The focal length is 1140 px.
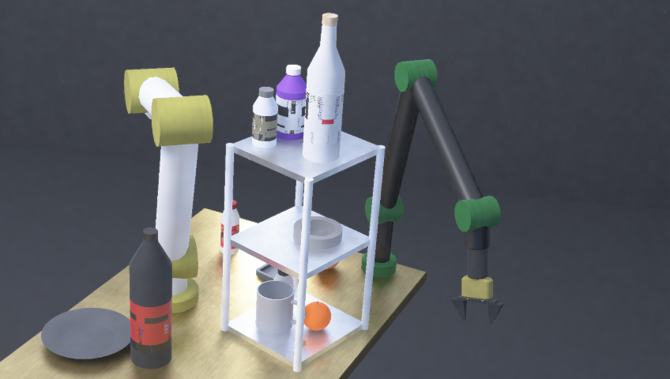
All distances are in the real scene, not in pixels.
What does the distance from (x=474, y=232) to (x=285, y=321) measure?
1.581 ft

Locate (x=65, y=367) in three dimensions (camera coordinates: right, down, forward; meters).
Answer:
(-0.569, 0.377, 2.402)

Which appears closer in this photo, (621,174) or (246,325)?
(246,325)

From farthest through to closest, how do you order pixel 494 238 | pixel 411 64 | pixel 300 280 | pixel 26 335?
pixel 494 238
pixel 26 335
pixel 411 64
pixel 300 280

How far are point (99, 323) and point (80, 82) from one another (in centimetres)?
298.2

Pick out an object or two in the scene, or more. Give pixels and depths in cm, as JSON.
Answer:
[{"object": "bottle", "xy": [291, 104], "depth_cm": 237.3}, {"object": "mug", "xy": [275, 306], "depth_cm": 251.1}]

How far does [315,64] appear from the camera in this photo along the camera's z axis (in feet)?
7.358

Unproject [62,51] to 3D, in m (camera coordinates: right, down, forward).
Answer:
(-1.266, -0.641, 5.278)

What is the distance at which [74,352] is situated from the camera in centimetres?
244.5

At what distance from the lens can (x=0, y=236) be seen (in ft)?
15.554

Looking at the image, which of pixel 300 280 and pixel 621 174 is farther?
pixel 621 174

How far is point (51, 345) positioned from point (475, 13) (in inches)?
121.32

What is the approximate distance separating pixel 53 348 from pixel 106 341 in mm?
118

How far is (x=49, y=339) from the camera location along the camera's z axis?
2.464 metres

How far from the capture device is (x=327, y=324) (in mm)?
2552

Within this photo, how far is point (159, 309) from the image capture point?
7.734ft

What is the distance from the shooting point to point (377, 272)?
2808 millimetres

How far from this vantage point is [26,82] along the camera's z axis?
5362 mm
